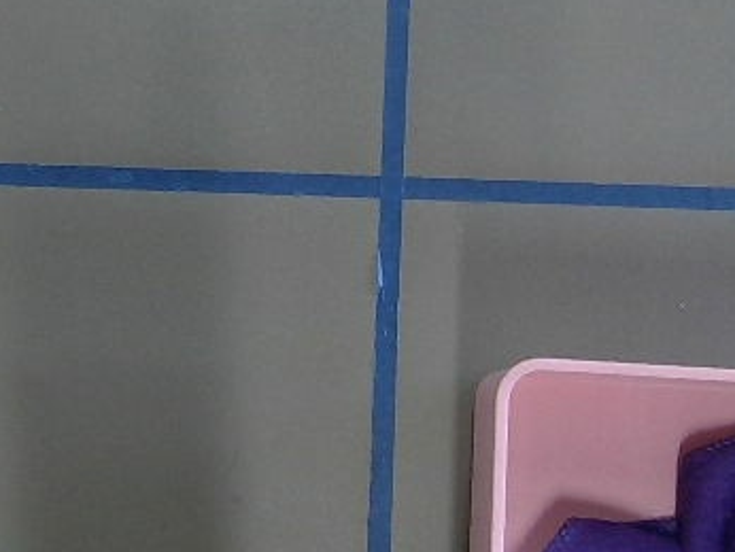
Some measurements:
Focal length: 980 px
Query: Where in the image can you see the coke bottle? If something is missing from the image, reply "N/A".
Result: N/A
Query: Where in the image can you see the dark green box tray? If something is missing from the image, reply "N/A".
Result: N/A
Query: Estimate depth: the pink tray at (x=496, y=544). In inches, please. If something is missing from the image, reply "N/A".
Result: Approximately 13.2 in.
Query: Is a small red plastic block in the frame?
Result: No.
